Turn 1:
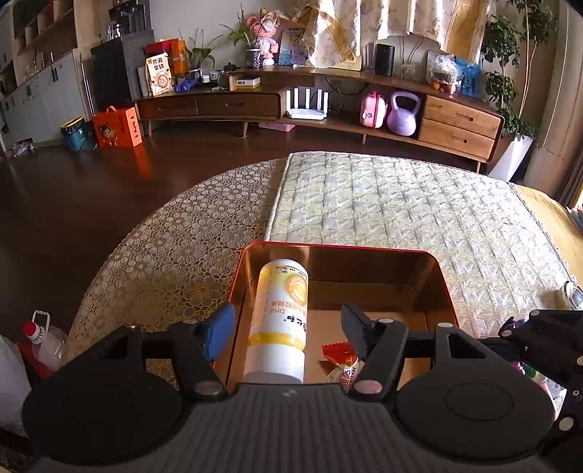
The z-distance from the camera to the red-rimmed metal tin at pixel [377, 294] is 26.8cm.
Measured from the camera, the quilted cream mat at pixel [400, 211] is 37.9cm away.
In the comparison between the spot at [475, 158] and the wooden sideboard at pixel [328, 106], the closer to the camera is the spot at [475, 158].
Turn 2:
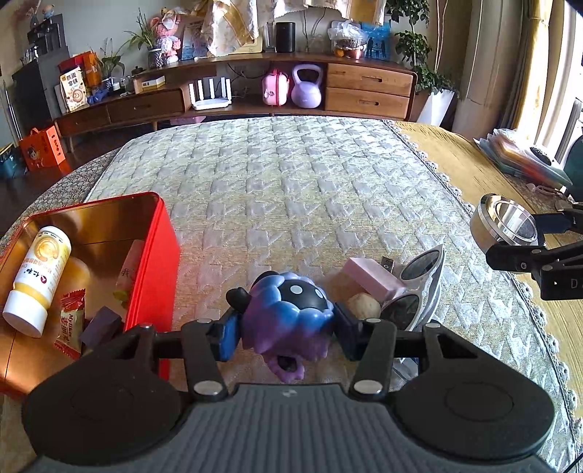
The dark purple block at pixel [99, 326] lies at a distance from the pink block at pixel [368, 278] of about 20.6cm.
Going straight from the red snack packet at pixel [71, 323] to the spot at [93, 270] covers 7.9cm.
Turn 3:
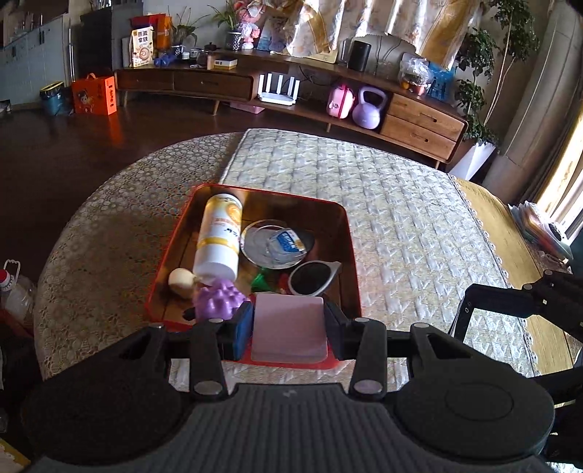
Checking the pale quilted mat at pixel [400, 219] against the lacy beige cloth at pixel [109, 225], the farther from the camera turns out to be the pale quilted mat.
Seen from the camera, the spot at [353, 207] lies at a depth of 42.9cm.
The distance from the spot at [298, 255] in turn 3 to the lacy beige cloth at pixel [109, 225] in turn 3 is 26.9cm.
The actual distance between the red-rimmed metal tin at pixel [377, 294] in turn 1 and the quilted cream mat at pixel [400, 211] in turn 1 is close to 16.8cm.
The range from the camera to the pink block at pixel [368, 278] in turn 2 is 18.9cm.
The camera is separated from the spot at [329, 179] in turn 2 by 33.5cm.
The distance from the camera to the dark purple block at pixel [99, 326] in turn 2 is 16.5cm.
